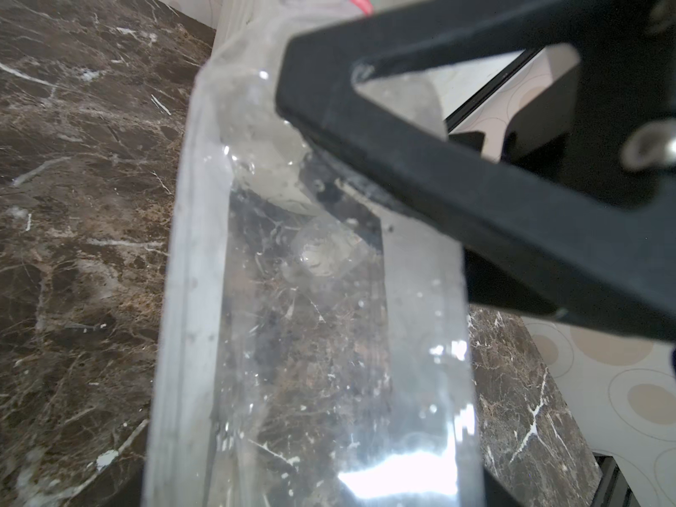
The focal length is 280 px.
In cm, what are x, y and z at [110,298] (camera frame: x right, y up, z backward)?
(-15.2, -2.8, -17.4)

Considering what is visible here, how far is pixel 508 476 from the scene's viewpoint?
353 millimetres

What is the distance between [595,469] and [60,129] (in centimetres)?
80.5

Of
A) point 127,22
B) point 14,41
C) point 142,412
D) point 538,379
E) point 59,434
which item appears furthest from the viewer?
point 538,379

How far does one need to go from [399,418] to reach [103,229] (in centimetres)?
23.0

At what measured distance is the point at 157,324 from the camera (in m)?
0.186

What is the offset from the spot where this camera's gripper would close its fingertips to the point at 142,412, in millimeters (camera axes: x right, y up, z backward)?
(-108, -39, -67)

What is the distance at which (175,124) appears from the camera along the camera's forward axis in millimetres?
273

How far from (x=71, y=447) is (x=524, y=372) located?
1.908 feet

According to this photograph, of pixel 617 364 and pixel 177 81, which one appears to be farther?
pixel 617 364

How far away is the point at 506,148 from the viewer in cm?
11.1

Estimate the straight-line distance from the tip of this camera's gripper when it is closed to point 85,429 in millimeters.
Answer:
142

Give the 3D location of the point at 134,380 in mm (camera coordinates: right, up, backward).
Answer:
(-127, -74, -165)

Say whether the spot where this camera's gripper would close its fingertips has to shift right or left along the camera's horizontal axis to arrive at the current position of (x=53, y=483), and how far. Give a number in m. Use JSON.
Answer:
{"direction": "left", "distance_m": 0.131}

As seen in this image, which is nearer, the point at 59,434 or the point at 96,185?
the point at 59,434

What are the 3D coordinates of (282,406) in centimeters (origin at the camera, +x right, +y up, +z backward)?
(-1.2, -3.0, -5.9)

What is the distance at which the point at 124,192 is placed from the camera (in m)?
0.211

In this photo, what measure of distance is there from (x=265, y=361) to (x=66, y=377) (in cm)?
16.8

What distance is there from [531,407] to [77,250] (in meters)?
0.589

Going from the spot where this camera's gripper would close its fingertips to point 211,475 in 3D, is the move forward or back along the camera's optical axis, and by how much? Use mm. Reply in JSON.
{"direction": "back", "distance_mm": 39}

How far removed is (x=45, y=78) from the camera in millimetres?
210

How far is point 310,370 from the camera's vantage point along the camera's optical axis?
0.198ft

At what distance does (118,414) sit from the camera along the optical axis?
0.503ft

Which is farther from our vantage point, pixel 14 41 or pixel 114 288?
pixel 14 41

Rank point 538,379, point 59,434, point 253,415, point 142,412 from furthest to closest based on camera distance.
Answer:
point 538,379
point 142,412
point 59,434
point 253,415

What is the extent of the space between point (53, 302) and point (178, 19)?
1.234ft

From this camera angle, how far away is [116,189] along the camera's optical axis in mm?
208
